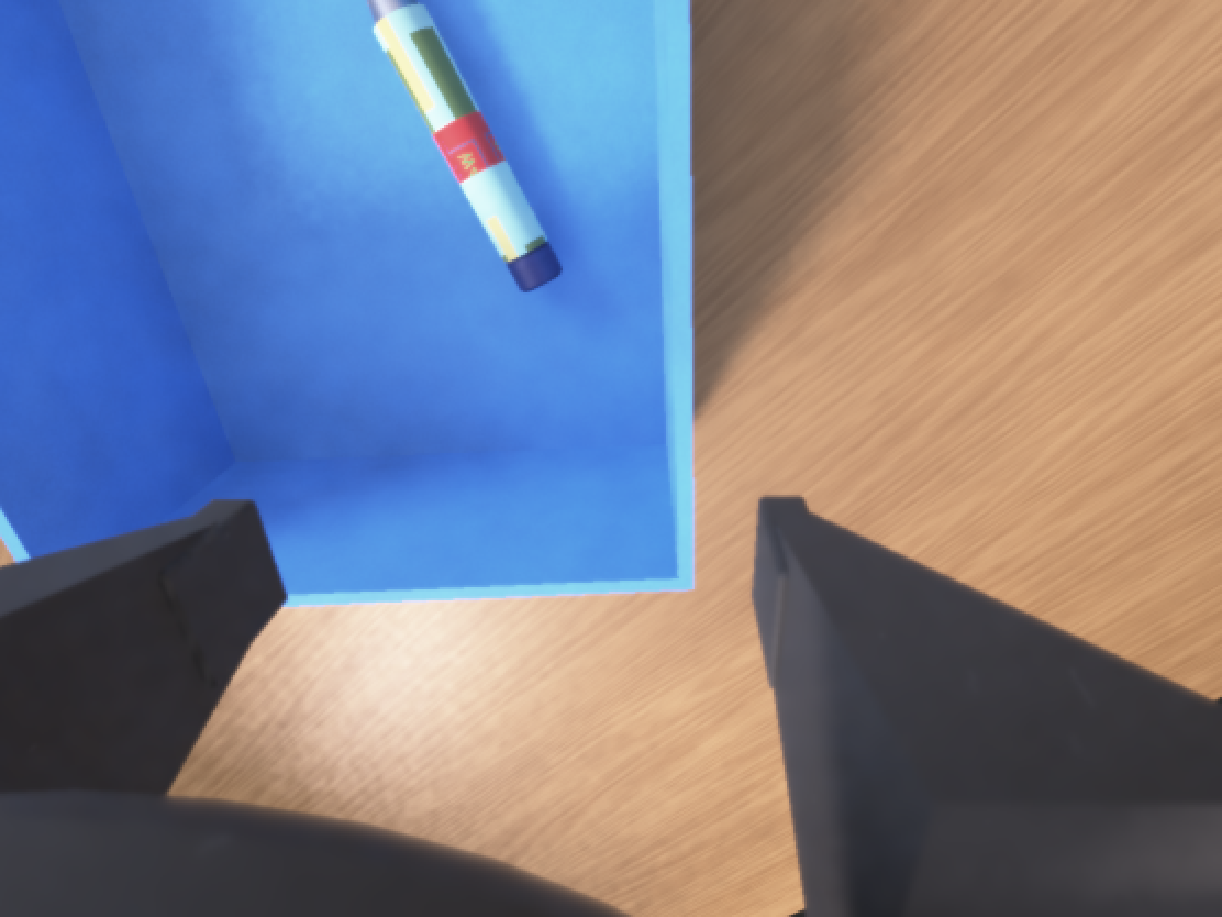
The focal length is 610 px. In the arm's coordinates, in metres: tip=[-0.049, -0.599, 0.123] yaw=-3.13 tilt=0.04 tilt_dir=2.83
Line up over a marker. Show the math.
Marker: pixel (449, 113)
Where the gripper would land: (579, 329)
Offset right in the picture ~ -0.028 m
Offset up in the picture ~ 0.061 m
Picture right, in the arm's axes = (cos(yaw), sin(yaw)) = (cos(-3.13), sin(-3.13)) = (-1.000, -0.012)
Picture up, in the arm's axes = (-sin(yaw), cos(yaw)) = (0.012, -1.000)
Move = offset right * picture right + offset up * picture up = -0.028 * (-1.000, -0.012) + 0.061 * (0.012, -1.000) = (0.029, -0.061) m
Goal = tip + move = (-0.049, -0.599) + (0.029, -0.061) = (-0.020, -0.660) m
Length of the move = sqrt(0.029**2 + (-0.061)**2) = 0.068 m
Lined up to begin with (within 0.02 m)? 0.068 >= 0.02, so no
